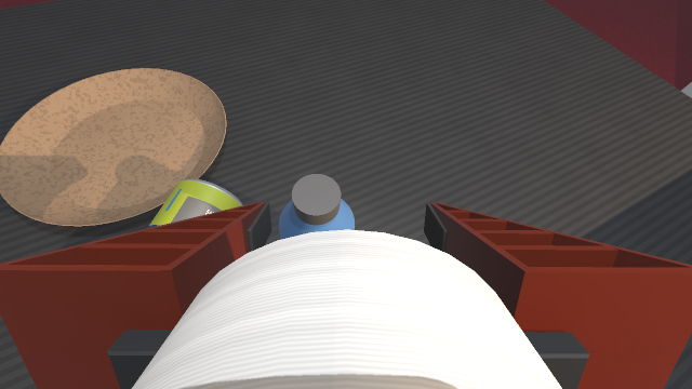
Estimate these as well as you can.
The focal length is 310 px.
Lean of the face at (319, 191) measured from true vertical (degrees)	90 degrees
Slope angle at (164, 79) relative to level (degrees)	41 degrees
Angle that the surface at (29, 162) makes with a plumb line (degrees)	54 degrees
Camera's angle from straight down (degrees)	32 degrees
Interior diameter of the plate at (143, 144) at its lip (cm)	22.0 centimeters
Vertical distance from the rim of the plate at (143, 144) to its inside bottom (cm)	2.4 centimeters
